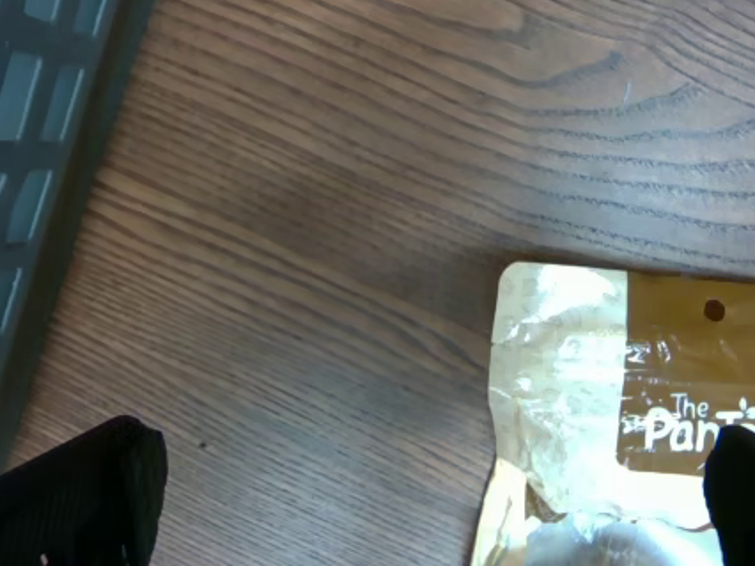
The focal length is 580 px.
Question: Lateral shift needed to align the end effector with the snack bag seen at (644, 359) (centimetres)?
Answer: 7.2 cm right

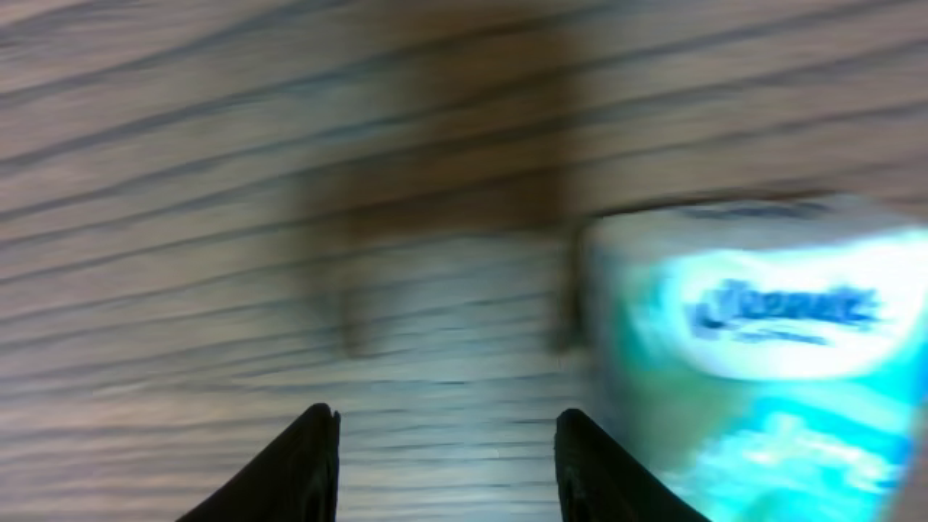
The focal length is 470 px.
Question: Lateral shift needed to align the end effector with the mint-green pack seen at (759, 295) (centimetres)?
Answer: 5.7 cm right

